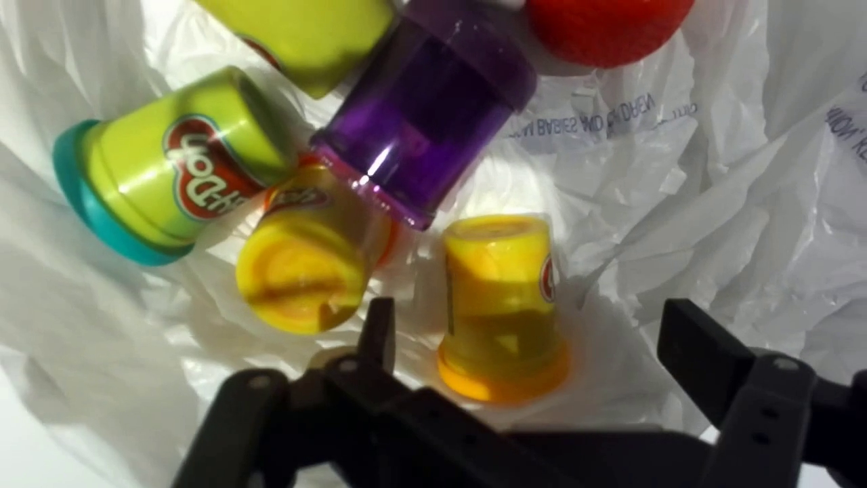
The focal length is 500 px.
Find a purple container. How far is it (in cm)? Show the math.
Pixel: (441, 90)
Opposite edges: (356, 192), (491, 24)
Span in the image = √((491 - 356)² + (192 - 24)²) = 216 px
True span ≈ 5.6 cm
Distance from the camera = focal length × true span / span in the image = 500 × 5.6 / 216 = 13.0 cm
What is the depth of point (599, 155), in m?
0.17
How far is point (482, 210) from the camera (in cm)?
18.4
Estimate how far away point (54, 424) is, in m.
0.12
